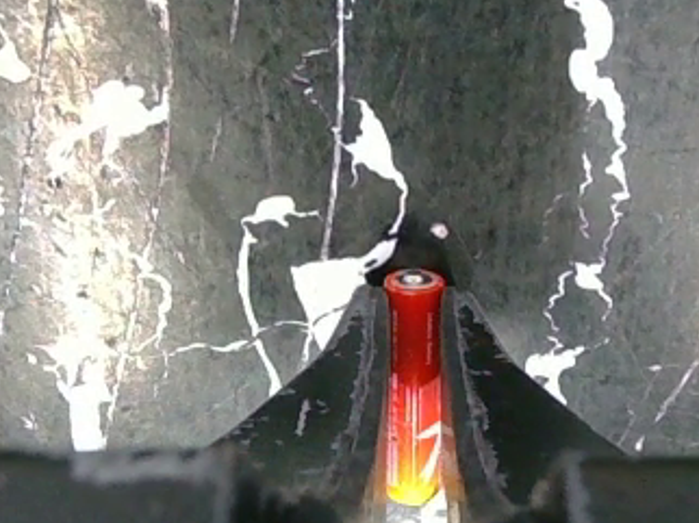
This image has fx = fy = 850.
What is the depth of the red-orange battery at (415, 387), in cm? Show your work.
Actual size ≈ 4.3 cm
Edges: (415, 270), (415, 504)
Size in pixels = 504 - 270 = 234 px
Distance from the camera = focal length × actual size / size in pixels = 850 × 4.3 / 234 = 15.6 cm
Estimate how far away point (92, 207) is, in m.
0.143
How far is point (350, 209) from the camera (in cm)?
14.6
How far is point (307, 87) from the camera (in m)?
0.138
